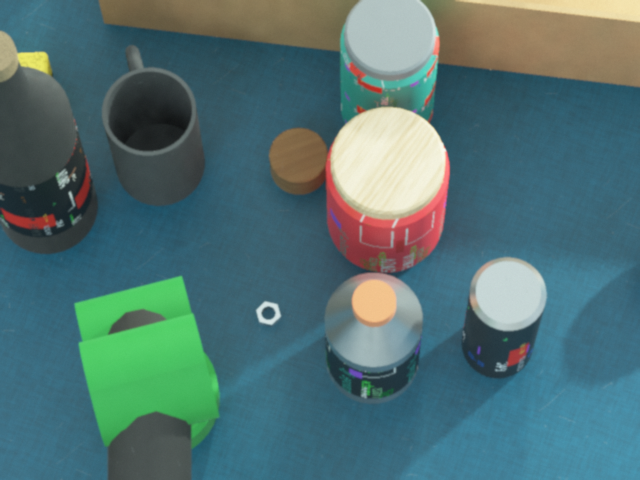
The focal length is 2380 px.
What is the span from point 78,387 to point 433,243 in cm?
28.4

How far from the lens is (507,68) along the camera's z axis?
1.837m

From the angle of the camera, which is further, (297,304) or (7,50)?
(297,304)

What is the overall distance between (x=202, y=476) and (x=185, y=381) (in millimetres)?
284

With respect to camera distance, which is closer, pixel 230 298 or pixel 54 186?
pixel 54 186

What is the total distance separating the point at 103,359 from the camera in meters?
1.475

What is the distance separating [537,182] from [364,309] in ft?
0.805

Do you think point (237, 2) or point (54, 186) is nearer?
point (54, 186)

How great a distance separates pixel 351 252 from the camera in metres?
1.766

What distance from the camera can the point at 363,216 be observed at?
5.529 ft

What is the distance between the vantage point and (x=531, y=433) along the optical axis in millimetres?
1751

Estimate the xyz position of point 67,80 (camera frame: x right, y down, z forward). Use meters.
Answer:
(-0.195, -0.123, 1.844)

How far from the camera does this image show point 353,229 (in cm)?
171.3

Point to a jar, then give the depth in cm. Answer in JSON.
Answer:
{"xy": [386, 189], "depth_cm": 167.4}

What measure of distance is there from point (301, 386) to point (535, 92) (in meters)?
0.294

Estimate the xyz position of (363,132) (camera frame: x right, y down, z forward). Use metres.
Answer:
(0.031, -0.076, 1.687)

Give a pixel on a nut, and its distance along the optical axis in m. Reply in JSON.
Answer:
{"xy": [267, 307], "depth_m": 1.778}

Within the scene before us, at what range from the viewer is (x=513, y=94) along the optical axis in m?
1.836

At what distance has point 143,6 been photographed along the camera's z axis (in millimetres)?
1817
